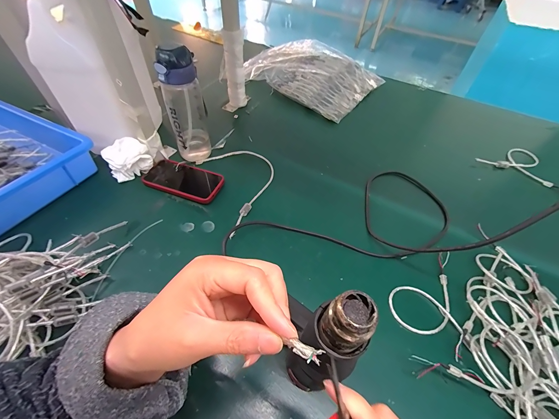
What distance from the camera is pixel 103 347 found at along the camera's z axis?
0.610 ft

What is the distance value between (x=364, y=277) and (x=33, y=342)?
49.5 cm

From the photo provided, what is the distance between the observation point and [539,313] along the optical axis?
41.0 centimetres

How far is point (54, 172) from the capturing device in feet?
1.52

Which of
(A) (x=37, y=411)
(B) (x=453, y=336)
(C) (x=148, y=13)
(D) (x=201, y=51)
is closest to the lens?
(A) (x=37, y=411)

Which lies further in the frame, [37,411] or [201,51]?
[201,51]

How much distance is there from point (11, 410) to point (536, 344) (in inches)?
25.29

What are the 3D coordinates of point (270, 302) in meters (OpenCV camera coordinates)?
(-0.005, 0.056, 0.153)

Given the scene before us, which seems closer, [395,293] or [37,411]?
[37,411]

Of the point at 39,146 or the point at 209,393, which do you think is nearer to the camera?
the point at 209,393

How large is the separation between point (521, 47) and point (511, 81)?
15.7 cm

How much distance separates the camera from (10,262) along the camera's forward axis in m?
0.35

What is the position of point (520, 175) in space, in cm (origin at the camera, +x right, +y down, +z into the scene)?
(60.4, -8.6, 64.6)

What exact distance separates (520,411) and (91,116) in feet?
2.89

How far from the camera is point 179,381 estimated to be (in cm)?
25.2

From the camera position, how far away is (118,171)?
539mm

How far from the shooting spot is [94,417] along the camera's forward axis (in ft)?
0.62

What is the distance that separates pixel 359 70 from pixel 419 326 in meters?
0.79

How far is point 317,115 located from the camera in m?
0.78

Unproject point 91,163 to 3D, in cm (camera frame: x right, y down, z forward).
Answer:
(-38.8, -9.4, 53.1)

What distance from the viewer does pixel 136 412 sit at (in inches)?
7.80

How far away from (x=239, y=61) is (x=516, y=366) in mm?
833

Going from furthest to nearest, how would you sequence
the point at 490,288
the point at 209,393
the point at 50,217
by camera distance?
the point at 50,217, the point at 490,288, the point at 209,393
